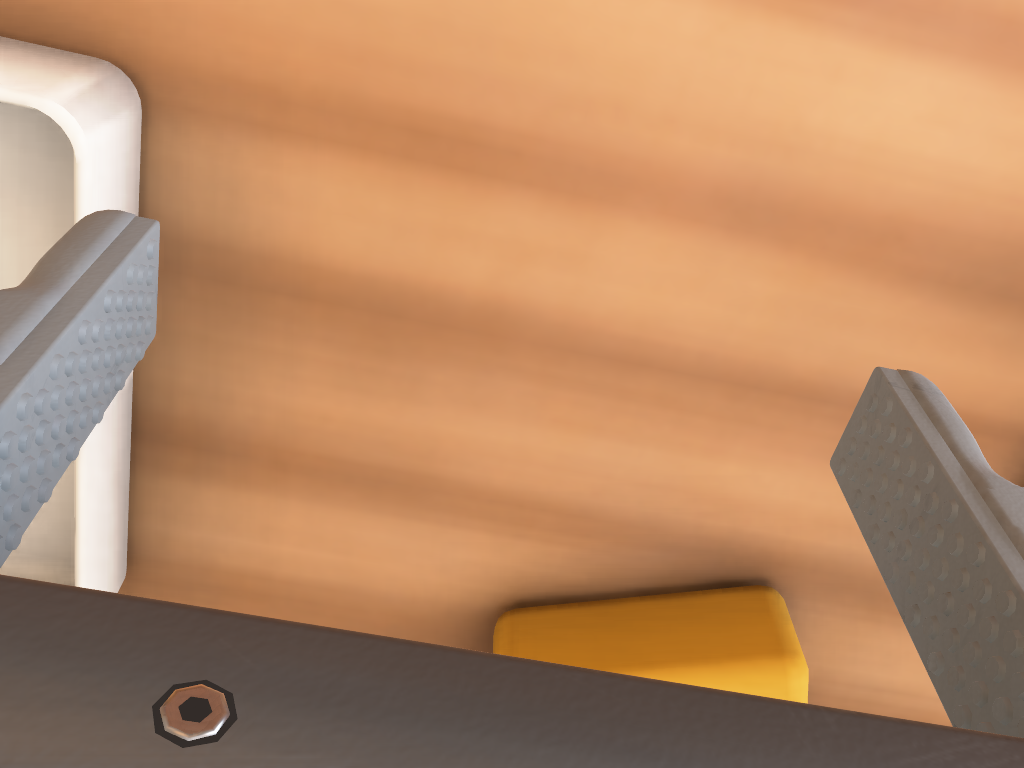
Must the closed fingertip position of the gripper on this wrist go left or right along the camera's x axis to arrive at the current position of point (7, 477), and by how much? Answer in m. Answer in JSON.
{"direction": "left", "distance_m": 0.054}

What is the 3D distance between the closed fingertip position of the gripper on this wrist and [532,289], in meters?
0.098

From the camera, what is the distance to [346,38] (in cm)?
21.7

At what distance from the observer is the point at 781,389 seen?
0.866 feet

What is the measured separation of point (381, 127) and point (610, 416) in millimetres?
99

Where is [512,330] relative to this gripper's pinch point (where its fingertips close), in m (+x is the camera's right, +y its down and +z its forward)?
(-0.001, -0.009, 0.102)

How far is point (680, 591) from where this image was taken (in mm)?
301

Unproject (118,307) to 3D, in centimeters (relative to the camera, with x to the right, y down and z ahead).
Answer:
(-5.2, -1.0, 12.8)

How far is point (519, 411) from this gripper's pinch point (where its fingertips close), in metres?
0.115

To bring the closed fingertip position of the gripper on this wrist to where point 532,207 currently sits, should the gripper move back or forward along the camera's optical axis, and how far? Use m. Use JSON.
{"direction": "forward", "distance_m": 0.084}

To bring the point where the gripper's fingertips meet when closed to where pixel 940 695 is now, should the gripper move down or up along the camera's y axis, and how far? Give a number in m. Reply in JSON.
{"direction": "down", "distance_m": 0.044}

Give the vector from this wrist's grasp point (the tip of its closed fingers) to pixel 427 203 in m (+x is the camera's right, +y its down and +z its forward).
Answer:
(-0.022, -0.039, 0.084)

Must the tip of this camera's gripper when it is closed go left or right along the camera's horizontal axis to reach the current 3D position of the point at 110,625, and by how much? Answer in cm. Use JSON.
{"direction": "left", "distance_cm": 2.6}

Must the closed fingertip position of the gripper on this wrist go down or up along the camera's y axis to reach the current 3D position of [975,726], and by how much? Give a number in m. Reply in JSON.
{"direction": "down", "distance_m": 0.045}

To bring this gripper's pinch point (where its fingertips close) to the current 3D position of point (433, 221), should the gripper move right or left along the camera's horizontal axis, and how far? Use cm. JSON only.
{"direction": "left", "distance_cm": 2.0}

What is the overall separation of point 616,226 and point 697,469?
0.079 m

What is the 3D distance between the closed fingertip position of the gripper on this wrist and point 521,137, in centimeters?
9.2

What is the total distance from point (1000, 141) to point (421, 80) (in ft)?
0.449

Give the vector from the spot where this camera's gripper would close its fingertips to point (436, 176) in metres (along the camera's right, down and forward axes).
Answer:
(-0.019, -0.044, 0.080)

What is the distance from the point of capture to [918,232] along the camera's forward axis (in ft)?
0.791
